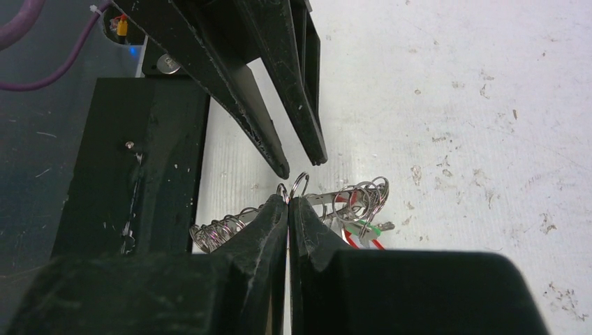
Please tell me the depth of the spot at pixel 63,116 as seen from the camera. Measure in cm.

34.3 centimeters

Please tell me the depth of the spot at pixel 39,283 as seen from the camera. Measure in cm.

3.2 centimeters

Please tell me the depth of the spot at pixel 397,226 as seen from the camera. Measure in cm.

29.8 centimeters

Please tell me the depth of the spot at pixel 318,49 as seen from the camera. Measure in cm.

17.3 centimeters

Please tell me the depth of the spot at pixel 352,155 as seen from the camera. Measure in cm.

32.3 centimeters

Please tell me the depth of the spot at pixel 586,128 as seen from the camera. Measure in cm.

33.1 centimeters

